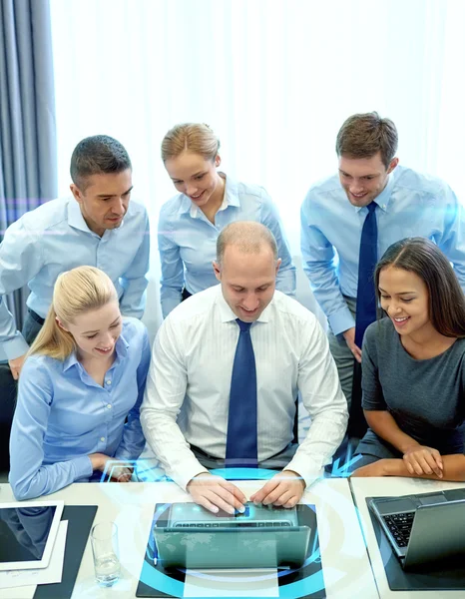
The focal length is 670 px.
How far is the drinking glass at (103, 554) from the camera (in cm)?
128.5
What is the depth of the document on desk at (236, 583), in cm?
124.4
